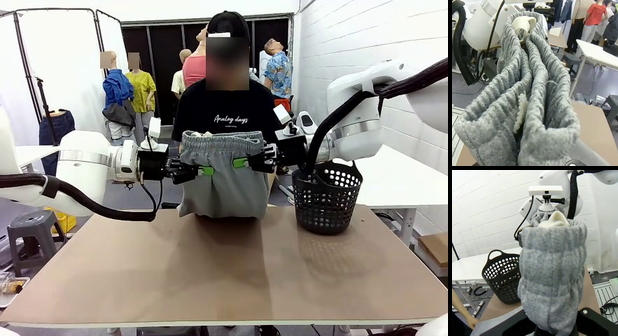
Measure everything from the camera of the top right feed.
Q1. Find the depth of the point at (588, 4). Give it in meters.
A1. about 3.578 meters

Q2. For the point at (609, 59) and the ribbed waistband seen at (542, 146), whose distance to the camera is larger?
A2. the point at (609, 59)

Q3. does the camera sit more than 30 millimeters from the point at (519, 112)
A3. yes

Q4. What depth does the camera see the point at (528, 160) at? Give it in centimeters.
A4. about 5.8 centimeters

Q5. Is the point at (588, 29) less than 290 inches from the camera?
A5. yes

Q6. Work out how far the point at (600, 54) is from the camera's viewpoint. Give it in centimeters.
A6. about 183.7 centimeters

